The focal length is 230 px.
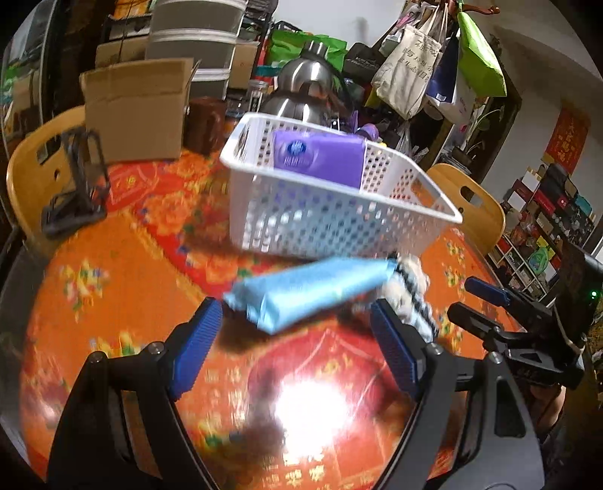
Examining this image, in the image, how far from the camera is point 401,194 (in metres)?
0.390

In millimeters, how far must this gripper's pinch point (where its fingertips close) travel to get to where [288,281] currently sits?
50

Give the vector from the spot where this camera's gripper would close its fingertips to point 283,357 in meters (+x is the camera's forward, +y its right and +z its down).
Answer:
(0.073, -0.011, 0.082)

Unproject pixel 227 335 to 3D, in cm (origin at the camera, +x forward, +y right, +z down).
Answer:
(20.5, -6.7, 9.5)

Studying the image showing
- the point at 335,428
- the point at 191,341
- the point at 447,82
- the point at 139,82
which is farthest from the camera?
the point at 447,82

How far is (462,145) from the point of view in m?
1.792

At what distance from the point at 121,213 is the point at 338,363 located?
1.146 ft

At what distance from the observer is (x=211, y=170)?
0.407 meters

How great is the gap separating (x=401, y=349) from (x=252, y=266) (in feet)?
0.719

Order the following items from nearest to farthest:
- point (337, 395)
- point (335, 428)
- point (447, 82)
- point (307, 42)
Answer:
point (335, 428) < point (337, 395) < point (307, 42) < point (447, 82)

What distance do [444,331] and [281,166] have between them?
1.073 feet

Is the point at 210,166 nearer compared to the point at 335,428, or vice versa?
the point at 335,428

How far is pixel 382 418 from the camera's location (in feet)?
0.557

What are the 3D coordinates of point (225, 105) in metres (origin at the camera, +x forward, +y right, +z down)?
(0.414, -0.147, -0.278)

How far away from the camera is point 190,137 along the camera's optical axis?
427mm

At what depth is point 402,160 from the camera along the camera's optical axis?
389 millimetres

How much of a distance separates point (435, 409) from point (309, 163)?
27.2 cm

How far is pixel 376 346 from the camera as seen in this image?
23.4cm

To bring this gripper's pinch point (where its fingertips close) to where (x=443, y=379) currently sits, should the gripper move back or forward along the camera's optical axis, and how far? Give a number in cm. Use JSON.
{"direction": "back", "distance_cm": 7.4}

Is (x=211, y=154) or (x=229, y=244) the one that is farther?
(x=211, y=154)

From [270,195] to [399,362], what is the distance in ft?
0.579

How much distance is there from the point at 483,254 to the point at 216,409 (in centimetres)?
88.5

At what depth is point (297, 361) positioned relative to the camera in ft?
0.670

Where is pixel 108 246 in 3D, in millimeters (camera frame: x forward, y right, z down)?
(226, -242, 11)

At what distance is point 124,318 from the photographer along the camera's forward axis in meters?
0.177

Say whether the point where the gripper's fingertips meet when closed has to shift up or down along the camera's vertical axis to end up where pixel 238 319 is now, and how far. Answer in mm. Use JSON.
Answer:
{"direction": "down", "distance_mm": 48}

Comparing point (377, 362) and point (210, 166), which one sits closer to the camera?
point (377, 362)
